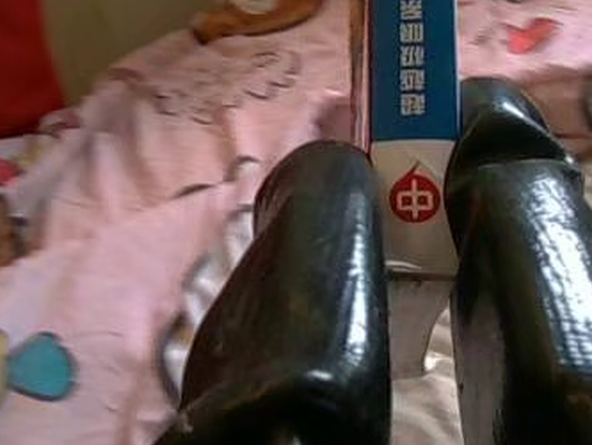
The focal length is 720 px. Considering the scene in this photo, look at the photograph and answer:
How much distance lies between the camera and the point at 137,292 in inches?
19.42

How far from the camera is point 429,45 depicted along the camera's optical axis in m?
0.090

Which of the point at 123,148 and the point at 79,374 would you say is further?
the point at 123,148

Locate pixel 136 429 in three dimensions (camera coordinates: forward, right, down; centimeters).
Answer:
(42.2, -9.3, 12.1)

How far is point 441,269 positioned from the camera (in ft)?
0.269

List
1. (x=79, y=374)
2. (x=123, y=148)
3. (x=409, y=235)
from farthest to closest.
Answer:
(x=123, y=148)
(x=79, y=374)
(x=409, y=235)

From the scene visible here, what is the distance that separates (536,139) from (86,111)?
76.1cm

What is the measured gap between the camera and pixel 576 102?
0.579 metres

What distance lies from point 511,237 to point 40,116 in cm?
82.9

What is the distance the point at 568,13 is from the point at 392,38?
0.739 m

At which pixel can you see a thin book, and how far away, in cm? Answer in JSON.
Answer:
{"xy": [408, 9], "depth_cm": 9.2}

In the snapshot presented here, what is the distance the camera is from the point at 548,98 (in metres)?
0.580

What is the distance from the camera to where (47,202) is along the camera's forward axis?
0.646 metres

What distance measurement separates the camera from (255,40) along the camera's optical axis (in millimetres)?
857

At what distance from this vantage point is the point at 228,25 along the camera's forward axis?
90.3 centimetres

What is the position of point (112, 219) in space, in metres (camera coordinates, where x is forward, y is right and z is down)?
(0.596, -0.146, -0.001)

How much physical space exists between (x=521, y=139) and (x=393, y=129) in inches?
0.62
